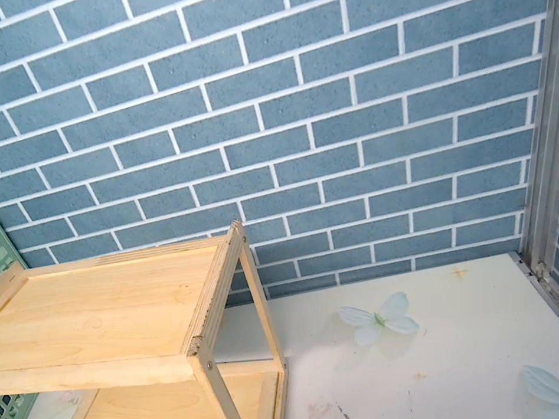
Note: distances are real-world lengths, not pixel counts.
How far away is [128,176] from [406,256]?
1.500 ft

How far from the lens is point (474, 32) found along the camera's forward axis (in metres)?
0.521

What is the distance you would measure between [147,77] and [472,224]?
1.696 feet

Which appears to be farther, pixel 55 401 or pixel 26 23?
pixel 55 401

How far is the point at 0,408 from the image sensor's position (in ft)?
1.722

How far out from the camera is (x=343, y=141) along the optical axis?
1.903 ft

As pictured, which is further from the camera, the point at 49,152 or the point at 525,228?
the point at 525,228

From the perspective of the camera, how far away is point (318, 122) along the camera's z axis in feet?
1.858

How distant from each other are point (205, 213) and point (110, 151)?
163 millimetres

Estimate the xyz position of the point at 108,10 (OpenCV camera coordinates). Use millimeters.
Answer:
(-208, -220, 498)

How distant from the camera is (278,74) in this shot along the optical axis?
1.764 ft

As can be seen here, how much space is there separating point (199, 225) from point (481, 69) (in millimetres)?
433

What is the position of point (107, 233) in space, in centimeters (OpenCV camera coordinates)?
(-28.6, 3.9, 64.1)

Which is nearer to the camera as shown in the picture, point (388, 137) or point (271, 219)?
point (388, 137)

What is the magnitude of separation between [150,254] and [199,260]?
70 mm

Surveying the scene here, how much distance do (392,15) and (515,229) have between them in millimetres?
362

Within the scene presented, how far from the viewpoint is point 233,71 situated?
0.533 m

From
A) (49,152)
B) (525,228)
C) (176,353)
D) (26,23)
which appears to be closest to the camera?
(176,353)

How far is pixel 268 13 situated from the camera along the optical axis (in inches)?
19.94

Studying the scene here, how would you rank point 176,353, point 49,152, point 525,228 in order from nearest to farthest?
point 176,353 → point 49,152 → point 525,228

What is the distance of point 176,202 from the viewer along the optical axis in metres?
0.617

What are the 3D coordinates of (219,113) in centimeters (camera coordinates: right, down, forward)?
(-8.3, -11.9, 55.7)

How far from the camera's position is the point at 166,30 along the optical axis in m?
0.509
